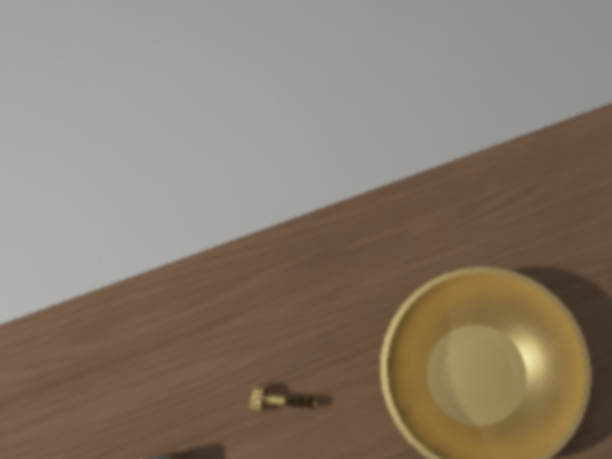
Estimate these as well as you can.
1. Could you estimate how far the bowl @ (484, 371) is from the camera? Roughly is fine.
About 1 foot.
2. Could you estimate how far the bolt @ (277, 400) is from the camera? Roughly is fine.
About 1 foot.
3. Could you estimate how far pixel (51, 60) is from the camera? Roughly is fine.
About 4 feet.
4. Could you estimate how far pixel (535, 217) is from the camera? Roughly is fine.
About 1 foot.
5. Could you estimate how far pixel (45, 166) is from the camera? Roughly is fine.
About 4 feet.
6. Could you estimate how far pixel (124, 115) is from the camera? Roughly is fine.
About 4 feet.
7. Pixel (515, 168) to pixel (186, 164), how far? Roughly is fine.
Looks like 3 feet.
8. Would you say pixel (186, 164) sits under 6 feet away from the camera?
yes
